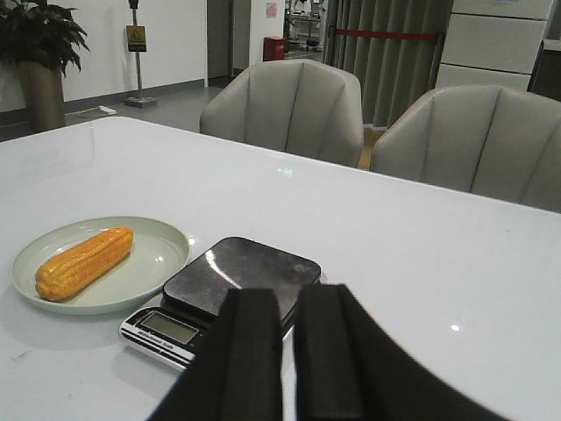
please estimate depth for the scale
Use mm. 482 millimetres
Not the length, the width: how wide is the corn (mm)? 47 millimetres
Sanity check: how long is the corn really (mm)? 125 millimetres
how far away is the corn from the camera in this shot
Use mm. 482 millimetres
